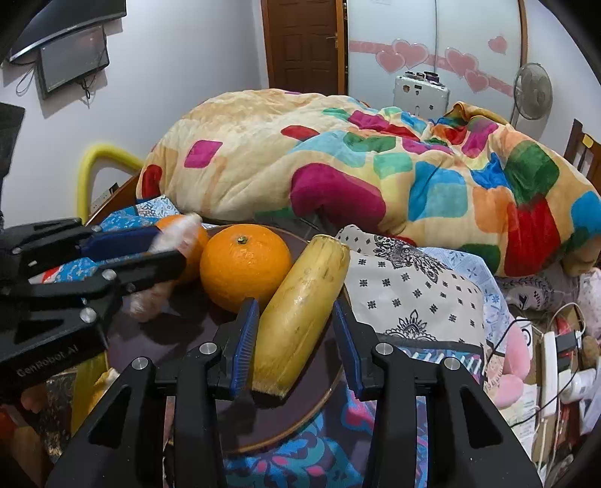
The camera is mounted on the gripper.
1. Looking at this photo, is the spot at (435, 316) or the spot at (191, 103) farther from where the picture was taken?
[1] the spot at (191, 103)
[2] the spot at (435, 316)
[1]
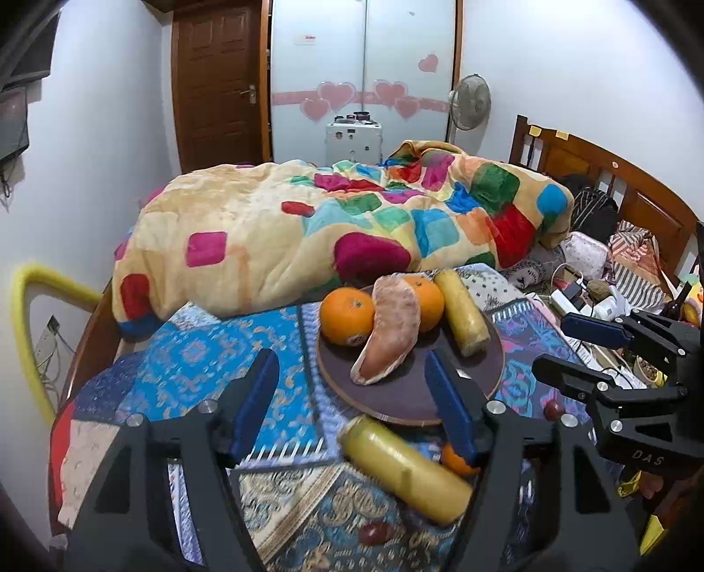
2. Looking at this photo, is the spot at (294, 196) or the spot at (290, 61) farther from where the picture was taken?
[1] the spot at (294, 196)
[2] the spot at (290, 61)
[2]
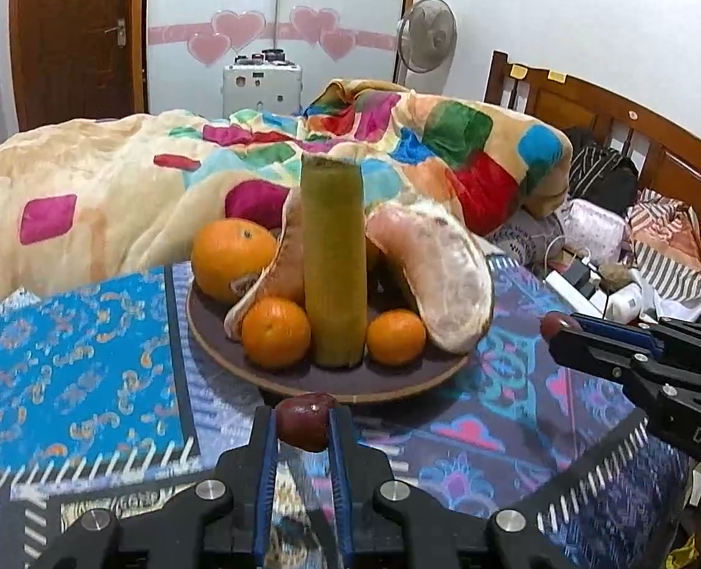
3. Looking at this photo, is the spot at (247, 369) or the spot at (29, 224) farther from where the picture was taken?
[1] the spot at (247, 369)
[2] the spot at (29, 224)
[2]
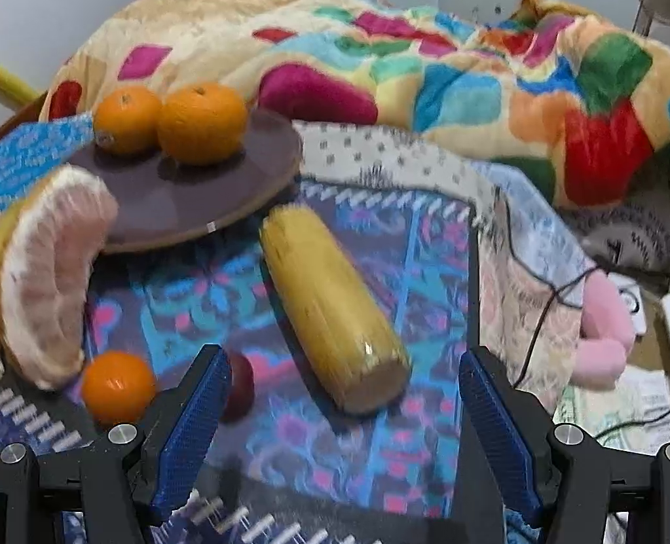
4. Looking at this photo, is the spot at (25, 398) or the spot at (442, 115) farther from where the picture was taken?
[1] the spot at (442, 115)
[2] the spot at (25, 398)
[1]
